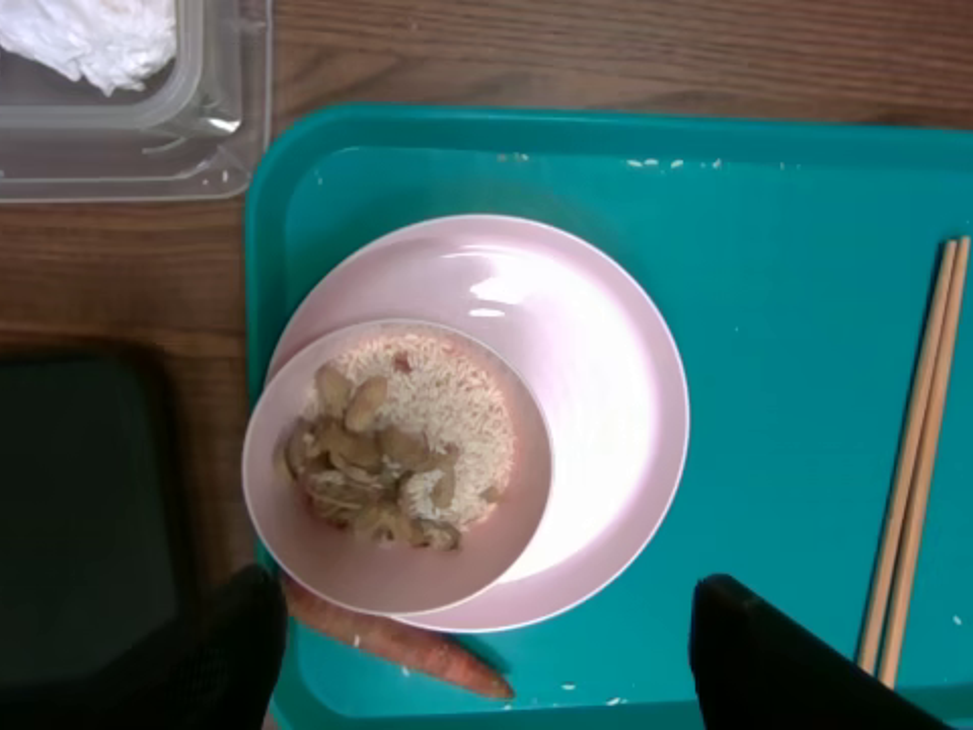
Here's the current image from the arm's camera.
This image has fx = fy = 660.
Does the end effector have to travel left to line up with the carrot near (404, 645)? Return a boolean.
true
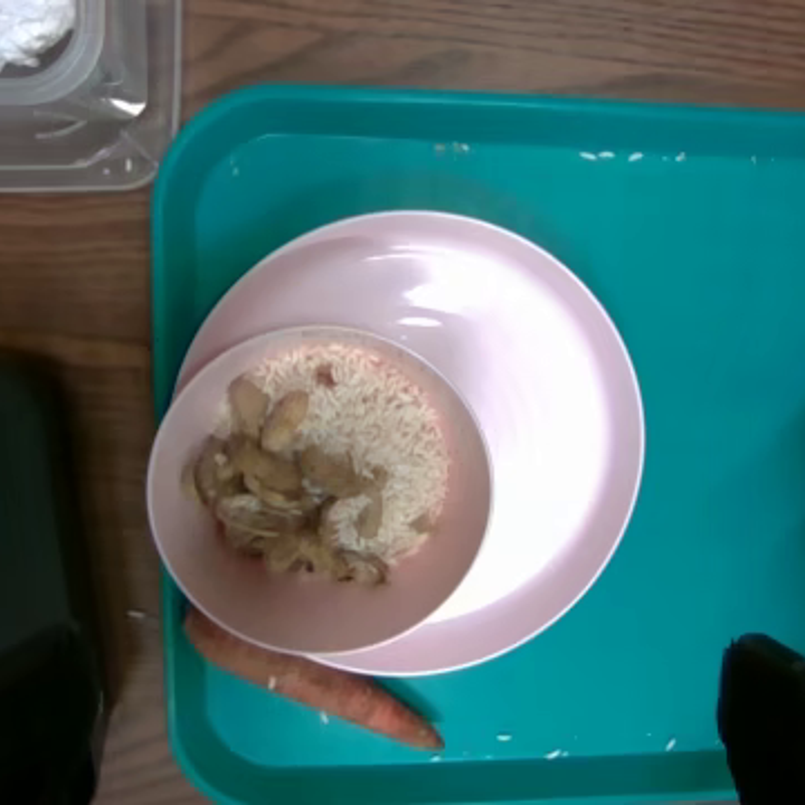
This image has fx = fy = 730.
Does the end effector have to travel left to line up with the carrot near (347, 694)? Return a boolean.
true
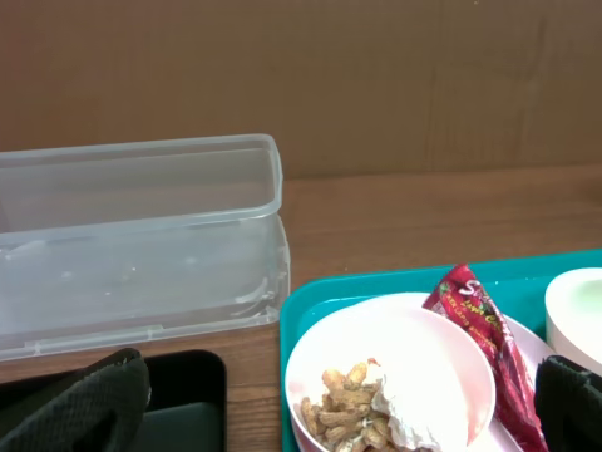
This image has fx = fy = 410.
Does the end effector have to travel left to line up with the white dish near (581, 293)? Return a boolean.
false
